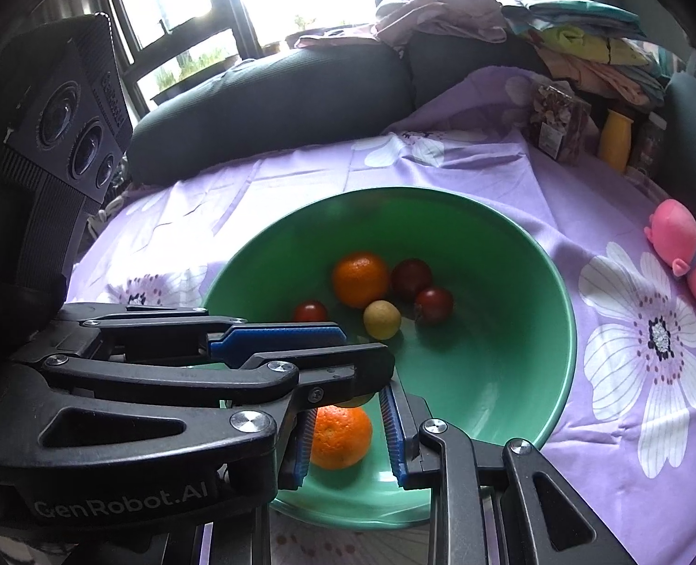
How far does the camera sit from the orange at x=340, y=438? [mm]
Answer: About 130 mm.
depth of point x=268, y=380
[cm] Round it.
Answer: About 6 cm.
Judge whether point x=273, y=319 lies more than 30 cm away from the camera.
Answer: No.
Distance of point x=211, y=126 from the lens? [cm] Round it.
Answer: About 51 cm.
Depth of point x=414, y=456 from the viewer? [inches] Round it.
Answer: About 3 in.
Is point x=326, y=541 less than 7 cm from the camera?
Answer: No.
